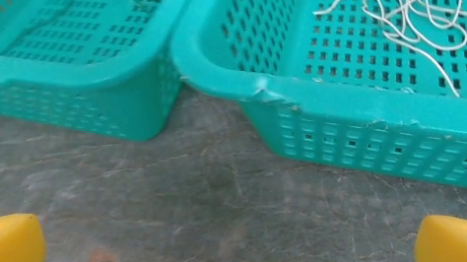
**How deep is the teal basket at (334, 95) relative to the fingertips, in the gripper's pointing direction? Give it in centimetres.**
About 5.5 cm

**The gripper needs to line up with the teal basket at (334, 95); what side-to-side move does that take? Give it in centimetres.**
Right: 3.7 cm

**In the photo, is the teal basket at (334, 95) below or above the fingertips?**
Above

